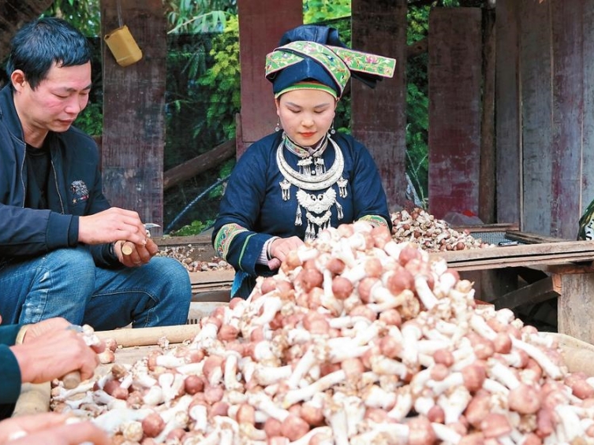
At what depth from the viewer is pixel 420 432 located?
1.43 m

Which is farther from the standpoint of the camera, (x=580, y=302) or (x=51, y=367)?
(x=580, y=302)

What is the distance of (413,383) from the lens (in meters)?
1.50

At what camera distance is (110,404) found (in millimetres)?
1775

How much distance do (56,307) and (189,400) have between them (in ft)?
3.10

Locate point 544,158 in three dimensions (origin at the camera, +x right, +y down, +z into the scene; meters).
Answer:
(1.70, -0.44, 5.03)

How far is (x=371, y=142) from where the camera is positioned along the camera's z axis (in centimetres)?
520

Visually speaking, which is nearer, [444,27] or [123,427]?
[123,427]

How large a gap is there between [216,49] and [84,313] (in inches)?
160

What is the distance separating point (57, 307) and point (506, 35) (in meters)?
4.14

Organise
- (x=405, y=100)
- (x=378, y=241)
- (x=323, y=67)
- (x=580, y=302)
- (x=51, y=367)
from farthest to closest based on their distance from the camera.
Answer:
1. (x=405, y=100)
2. (x=580, y=302)
3. (x=323, y=67)
4. (x=378, y=241)
5. (x=51, y=367)

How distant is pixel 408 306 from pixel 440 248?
2797 millimetres

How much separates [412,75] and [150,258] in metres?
4.83

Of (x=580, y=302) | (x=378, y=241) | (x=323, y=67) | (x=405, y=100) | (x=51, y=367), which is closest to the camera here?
(x=51, y=367)

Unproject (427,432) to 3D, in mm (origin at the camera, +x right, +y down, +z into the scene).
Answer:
(255, 412, 1429)

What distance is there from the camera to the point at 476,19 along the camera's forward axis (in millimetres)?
5498

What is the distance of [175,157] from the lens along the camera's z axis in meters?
6.29

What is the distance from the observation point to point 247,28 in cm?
490

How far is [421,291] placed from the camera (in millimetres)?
1680

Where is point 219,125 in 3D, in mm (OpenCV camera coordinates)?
(-688, -863, 6454)

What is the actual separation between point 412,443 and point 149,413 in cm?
60

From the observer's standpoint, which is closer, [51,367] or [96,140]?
[51,367]

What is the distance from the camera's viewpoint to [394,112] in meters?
5.25
